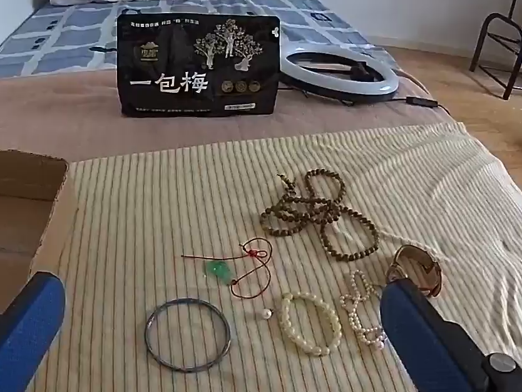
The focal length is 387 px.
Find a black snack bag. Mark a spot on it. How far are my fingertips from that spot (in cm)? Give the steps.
Where the fingertips would meet: pixel (218, 269), depth ≈ 13.1 cm
Black snack bag: pixel (198, 66), depth ≈ 54.1 cm
Forward = object depth - fingertip depth = 54.1 - 13.1 = 41.0 cm
Right of the fingertips ≈ -2.9 cm
Down from the fingertips ≈ -18.2 cm
Distance = sqrt(forward^2 + right^2 + down^2) = sqrt(41.0^2 + (-2.9)^2 + (-18.2)^2) = 45.0 cm
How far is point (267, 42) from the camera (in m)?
0.540
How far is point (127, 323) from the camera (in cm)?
30.5
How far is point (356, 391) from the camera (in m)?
0.261
